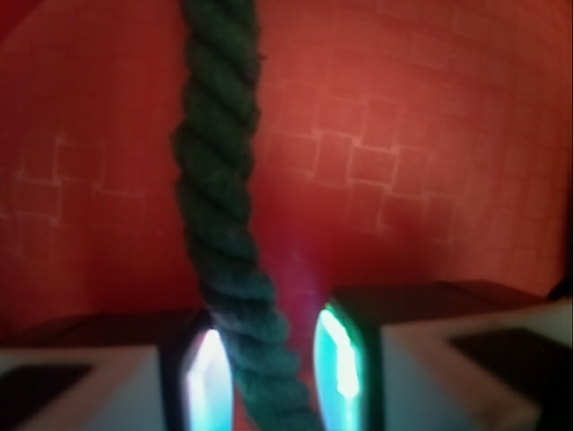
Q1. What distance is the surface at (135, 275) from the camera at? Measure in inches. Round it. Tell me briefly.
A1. The surface at (135, 275) lies at roughly 2 inches from the camera.

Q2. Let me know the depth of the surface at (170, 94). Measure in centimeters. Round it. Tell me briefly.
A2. Looking through the camera, the surface at (170, 94) is about 5 centimeters away.

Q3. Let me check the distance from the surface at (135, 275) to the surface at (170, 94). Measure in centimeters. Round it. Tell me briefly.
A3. From the surface at (135, 275) to the surface at (170, 94) it is 3 centimeters.

